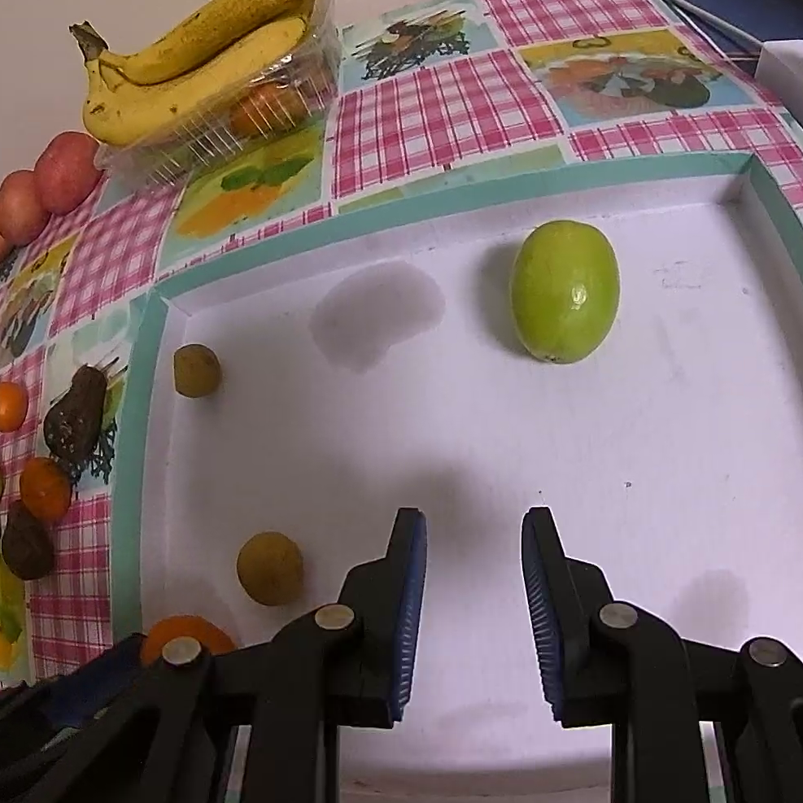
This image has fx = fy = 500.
### the green fruit at pixel column 565, row 290 how wide
A rough figure will do.
approximately 4 cm

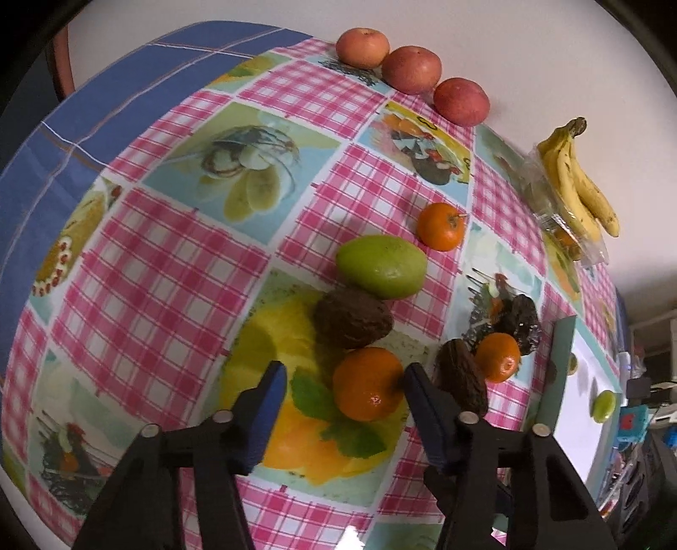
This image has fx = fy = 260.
### the dark avocado at pixel column 353, row 318 how wide
A rough figure will do.
approximately 4 cm

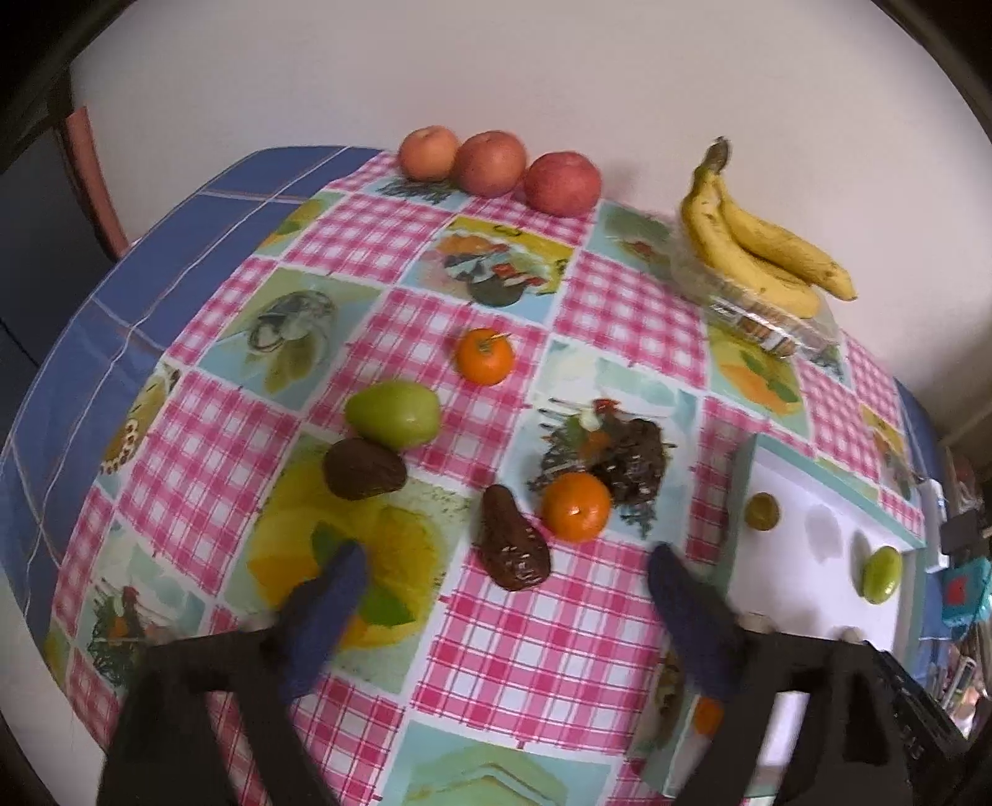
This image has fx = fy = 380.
### the tangerine at pixel column 577, row 504 how wide
A rough figure will do.
approximately 4 cm

